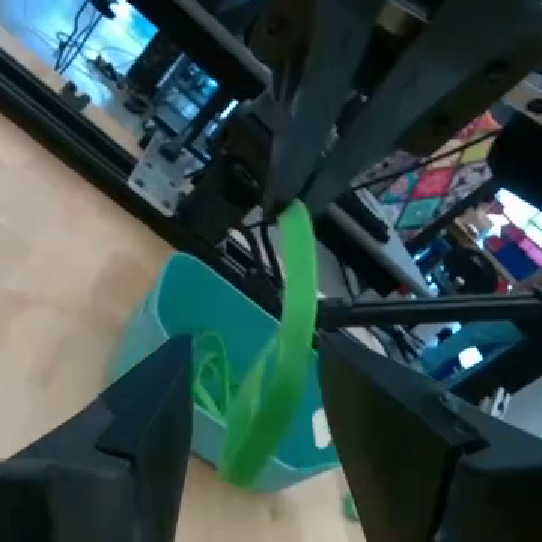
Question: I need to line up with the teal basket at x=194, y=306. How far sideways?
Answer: Left 2.0 cm.

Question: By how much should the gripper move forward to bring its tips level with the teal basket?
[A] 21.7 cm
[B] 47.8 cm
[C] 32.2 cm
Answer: A

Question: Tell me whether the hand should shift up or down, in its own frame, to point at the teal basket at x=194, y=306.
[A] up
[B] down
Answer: B

